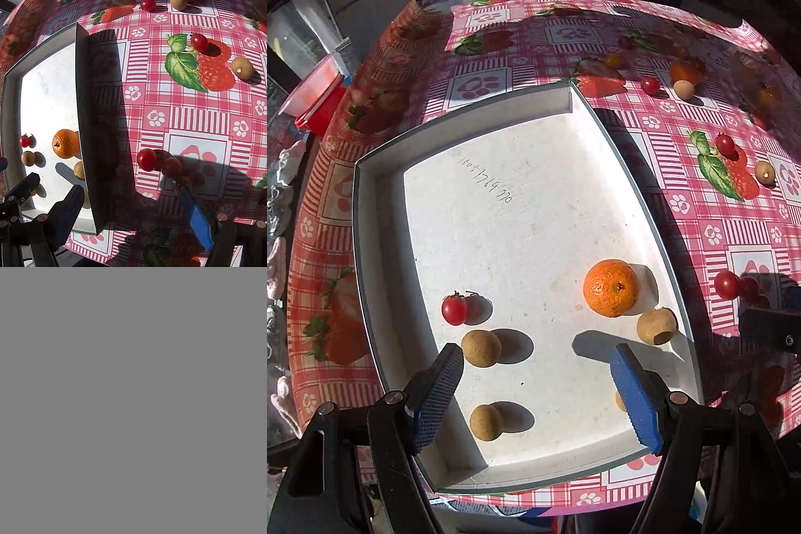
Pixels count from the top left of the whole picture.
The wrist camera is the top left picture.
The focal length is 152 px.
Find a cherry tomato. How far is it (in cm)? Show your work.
Location: (146, 159)
Opposite edges: (145, 148), (148, 171)
Size in pixels = sqrt((148 - 145)^2 + (171 - 148)^2) = 23 px
Physical size: about 2.4 cm
Depth = focal length * physical size / size in pixels = 152 * 2.4 / 23 = 15.9 cm
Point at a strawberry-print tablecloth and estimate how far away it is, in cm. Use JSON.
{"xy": [197, 117], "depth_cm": 14.8}
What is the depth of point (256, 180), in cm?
12.8
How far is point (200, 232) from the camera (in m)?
0.075
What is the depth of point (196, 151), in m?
0.150
